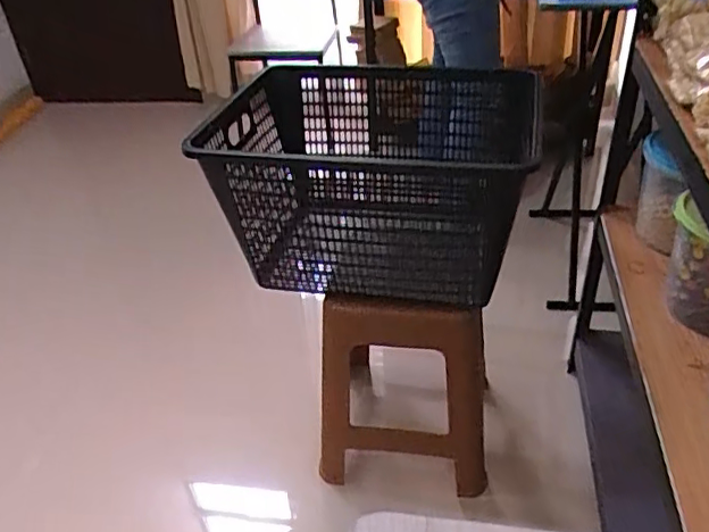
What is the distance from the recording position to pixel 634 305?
45.98 inches

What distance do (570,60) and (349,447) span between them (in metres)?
1.90

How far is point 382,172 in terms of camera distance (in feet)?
3.29

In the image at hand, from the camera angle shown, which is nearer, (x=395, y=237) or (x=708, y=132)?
(x=708, y=132)

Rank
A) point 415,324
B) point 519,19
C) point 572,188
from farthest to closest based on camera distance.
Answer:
point 519,19 > point 572,188 > point 415,324

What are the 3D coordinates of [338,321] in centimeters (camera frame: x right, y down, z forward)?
(-3.0, 10.3, 118.6)

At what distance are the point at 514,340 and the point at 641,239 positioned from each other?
2.475ft

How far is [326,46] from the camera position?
2543 millimetres

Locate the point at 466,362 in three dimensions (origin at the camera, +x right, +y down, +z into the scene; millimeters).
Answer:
(230, 197, 1294)

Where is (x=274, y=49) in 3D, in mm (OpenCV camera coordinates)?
(-295, -800, 2361)

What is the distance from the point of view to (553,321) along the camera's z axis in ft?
6.26

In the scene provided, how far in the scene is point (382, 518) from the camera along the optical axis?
0.51m

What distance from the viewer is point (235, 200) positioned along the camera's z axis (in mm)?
1136

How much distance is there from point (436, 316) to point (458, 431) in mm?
328

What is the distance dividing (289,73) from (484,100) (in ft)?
1.25

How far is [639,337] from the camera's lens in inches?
43.15

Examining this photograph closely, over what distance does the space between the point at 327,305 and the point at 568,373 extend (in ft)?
2.59

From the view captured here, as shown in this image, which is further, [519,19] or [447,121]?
[519,19]

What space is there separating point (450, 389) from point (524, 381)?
552 millimetres

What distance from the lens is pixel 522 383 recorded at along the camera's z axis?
177.0cm

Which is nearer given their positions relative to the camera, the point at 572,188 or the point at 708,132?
the point at 708,132

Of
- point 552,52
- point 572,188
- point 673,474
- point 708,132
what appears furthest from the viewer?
point 552,52

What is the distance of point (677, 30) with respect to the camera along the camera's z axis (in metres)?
0.90
